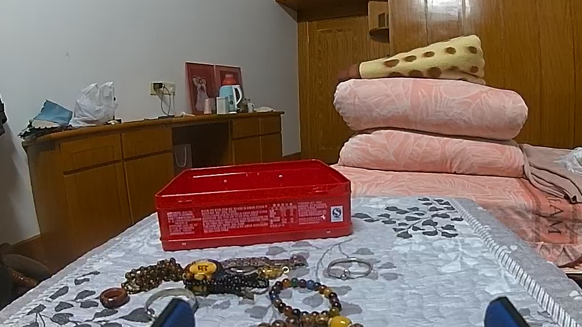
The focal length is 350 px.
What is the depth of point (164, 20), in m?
2.150
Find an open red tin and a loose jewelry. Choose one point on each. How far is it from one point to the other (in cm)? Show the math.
Open red tin: pixel (252, 217), depth ~ 41.0 cm
Loose jewelry: pixel (282, 304), depth ~ 27.6 cm
Difference across the image ~ 8.6 cm
Depth difference = 41.0 - 27.6 = 13.4 cm
Straight-line distance = sqrt(difference across the image**2 + depth difference**2) = sqrt(8.6**2 + 13.4**2) = 15.9 cm
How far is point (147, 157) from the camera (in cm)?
171.6
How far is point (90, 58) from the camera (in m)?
1.628
